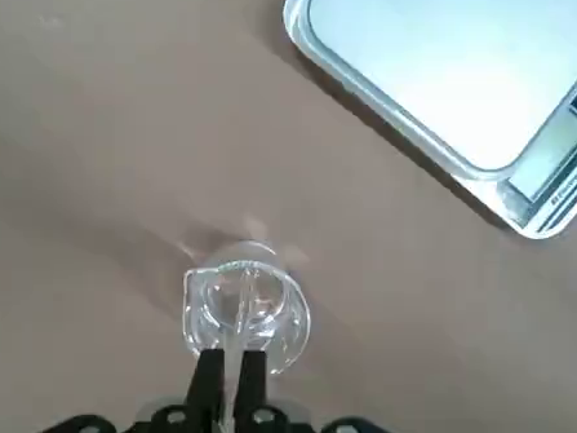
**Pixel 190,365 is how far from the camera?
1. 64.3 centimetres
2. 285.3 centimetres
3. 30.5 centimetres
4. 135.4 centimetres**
3

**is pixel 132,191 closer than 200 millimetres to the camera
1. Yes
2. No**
2

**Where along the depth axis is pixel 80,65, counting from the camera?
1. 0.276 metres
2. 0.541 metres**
1

